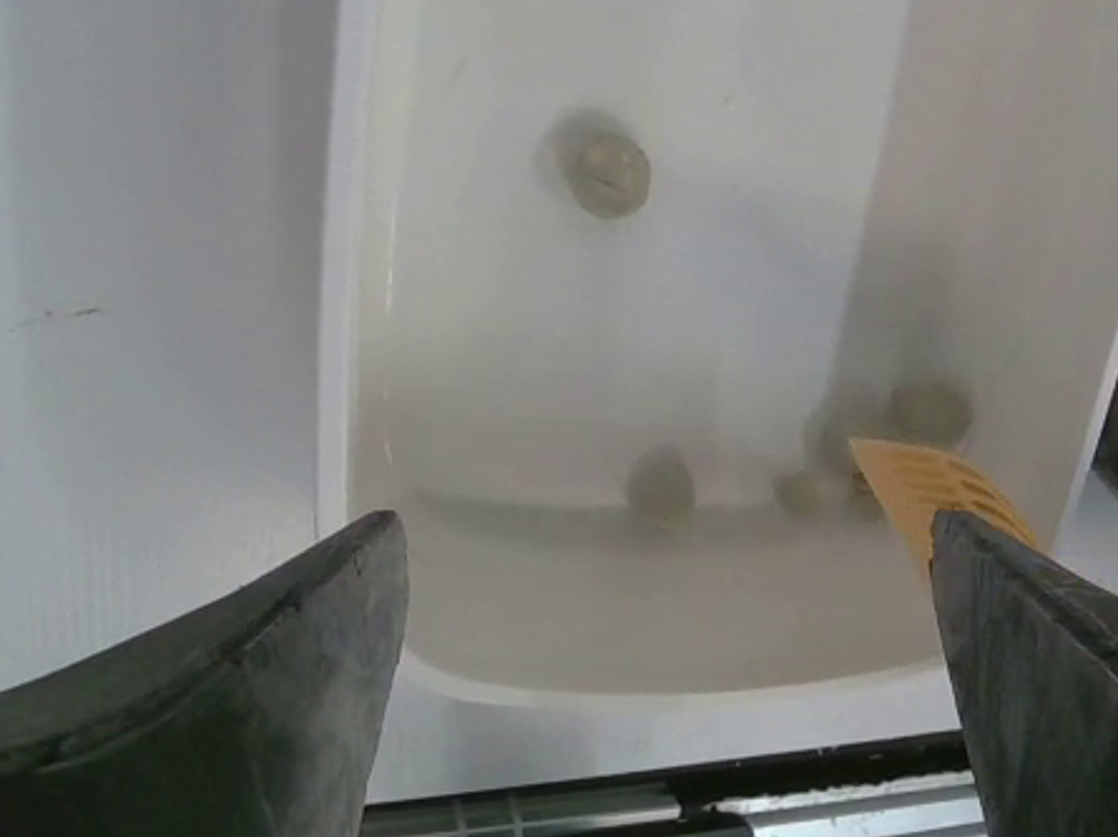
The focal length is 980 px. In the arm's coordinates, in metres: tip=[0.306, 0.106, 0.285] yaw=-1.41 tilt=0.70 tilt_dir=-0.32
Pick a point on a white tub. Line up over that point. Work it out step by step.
White tub: pixel (893, 38)
Going straight down, the gripper lands at: (429, 294)
Offset right in the picture ≈ 0.212 m
Offset up in the picture ≈ 0.103 m
Picture right, in the arm's axes = (cos(yaw), sin(yaw)) = (cos(-1.41), sin(-1.41)) = (0.160, -0.987)
Picture up, in the arm's axes = (-sin(yaw), cos(yaw)) = (0.987, 0.160)
Move = offset right × picture right + offset up × picture up = 0.212 × (0.160, -0.987) + 0.103 × (0.987, 0.160) = (0.136, -0.193) m
Target = tip + move = (0.306, 0.106) + (0.136, -0.193) = (0.442, -0.087) m
Distance to move = √(0.136² + (-0.193)²) = 0.236 m
Lined up already (within 0.02 m)? 0.236 ≥ 0.02, so no
